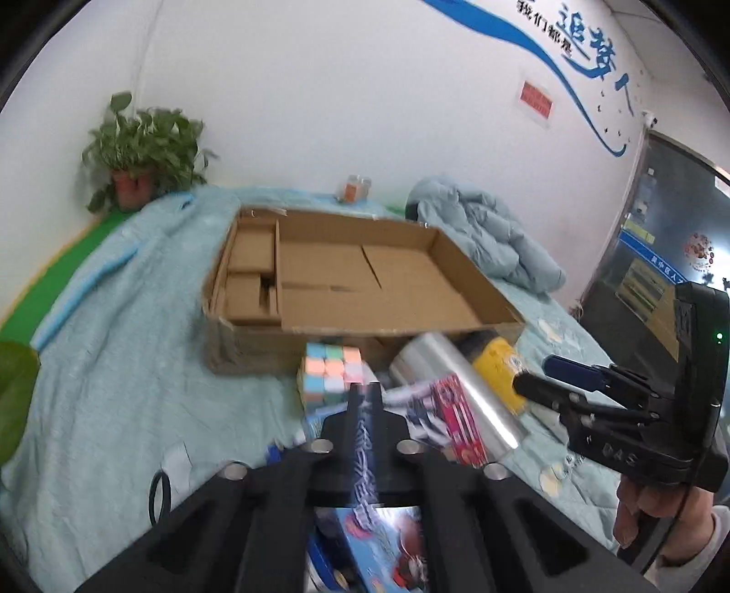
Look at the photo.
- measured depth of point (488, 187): 127.9 centimetres
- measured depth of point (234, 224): 47.3 centimetres
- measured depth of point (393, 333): 34.8 centimetres
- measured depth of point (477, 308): 55.5 centimetres
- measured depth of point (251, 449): 25.6 centimetres
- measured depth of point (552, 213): 151.5 centimetres
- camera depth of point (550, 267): 69.6 centimetres
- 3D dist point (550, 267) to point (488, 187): 80.2 centimetres
